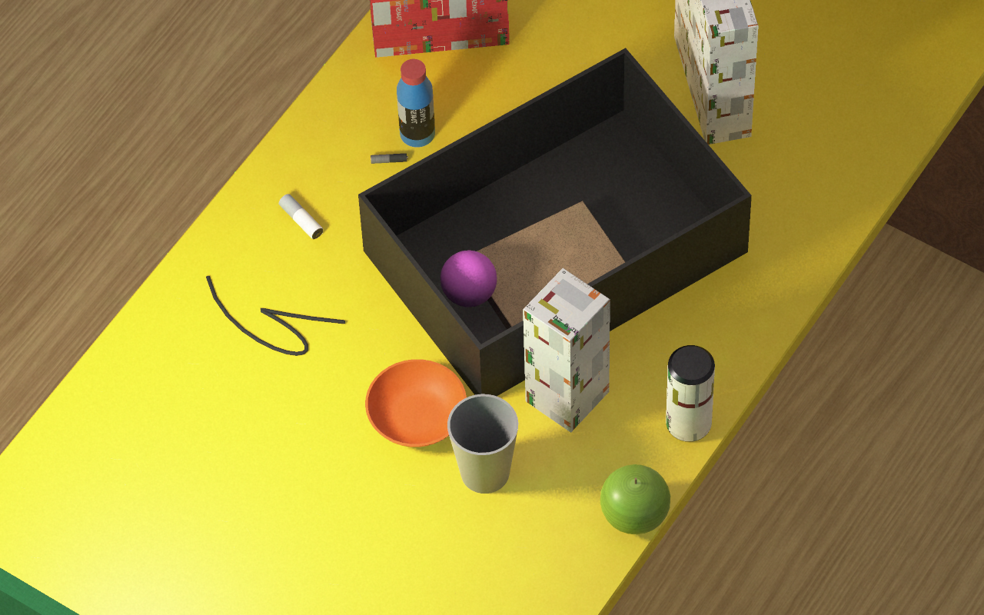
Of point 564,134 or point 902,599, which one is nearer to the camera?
point 564,134

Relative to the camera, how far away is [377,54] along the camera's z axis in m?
4.505

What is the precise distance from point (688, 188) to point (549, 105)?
200mm

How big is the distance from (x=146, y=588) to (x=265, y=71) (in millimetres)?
1446

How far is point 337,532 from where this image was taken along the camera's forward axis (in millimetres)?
4148

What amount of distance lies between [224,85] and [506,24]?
0.993 meters

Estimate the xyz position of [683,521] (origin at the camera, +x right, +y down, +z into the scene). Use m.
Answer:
(0.261, 0.293, 4.966)

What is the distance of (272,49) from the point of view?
541.7cm

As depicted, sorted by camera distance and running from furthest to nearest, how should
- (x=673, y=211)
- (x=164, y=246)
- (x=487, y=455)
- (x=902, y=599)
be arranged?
1. (x=164, y=246)
2. (x=902, y=599)
3. (x=673, y=211)
4. (x=487, y=455)

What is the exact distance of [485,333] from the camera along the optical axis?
428.5cm

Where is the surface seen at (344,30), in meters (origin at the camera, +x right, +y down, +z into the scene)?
(-0.220, -0.415, 5.433)

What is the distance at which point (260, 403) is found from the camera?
424.3 centimetres

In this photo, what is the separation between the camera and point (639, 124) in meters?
4.432

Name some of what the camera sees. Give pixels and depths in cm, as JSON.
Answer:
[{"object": "box", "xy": [566, 350], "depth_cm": 406.5}]

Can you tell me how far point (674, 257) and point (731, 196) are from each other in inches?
4.24

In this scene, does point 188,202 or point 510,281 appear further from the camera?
point 188,202

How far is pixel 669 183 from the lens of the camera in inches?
173.04

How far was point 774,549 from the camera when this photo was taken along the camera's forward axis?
194.46 inches
